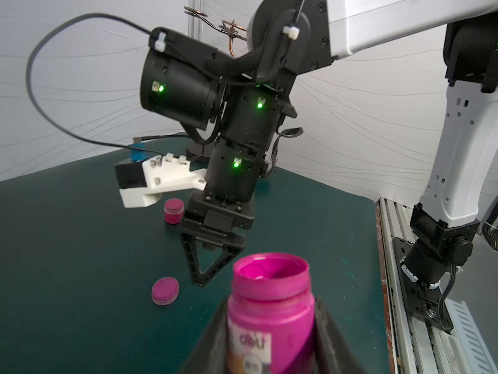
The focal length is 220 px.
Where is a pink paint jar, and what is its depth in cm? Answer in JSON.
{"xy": [270, 316], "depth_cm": 6.6}
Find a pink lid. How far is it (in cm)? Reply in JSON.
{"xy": [165, 290], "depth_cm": 28.9}
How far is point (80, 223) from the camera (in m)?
0.36
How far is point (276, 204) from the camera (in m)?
0.54
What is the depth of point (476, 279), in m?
0.46
